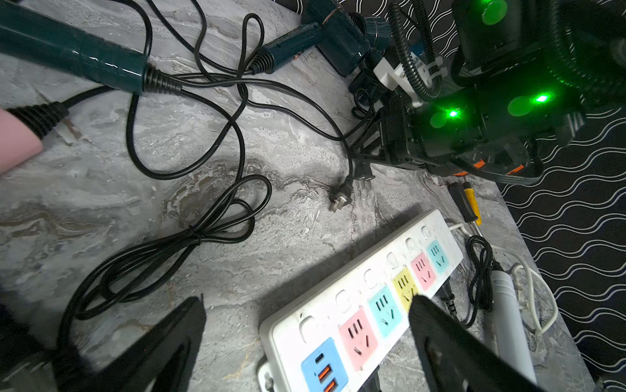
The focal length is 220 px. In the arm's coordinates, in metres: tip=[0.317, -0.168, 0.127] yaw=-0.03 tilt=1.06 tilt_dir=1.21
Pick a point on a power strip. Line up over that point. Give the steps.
Power strip: at (341, 301)
Spot straight below the gripper: (239, 312)
Offset right in the image ≈ 0.084 m
Offset up in the image ≈ 0.009 m
Image right, in the arm's axes = (cos(yaw), sin(yaw)) = (cos(-0.03), sin(-0.03)) = (1.000, -0.030)
Image up, in the arm's axes = (-sin(yaw), cos(yaw)) = (0.030, 1.000)
Move = offset right · image right + offset up · image up = 0.084 · (1.000, -0.030) + 0.009 · (0.030, 1.000) = (0.084, 0.006) m
New position = tip + move = (0.317, -0.168) + (0.084, 0.006) = (0.401, -0.162) m
Length of the move = √(0.084² + 0.006²) = 0.084 m
Lined up before moving (within 0.02 m)? 0.084 ≥ 0.02, so no
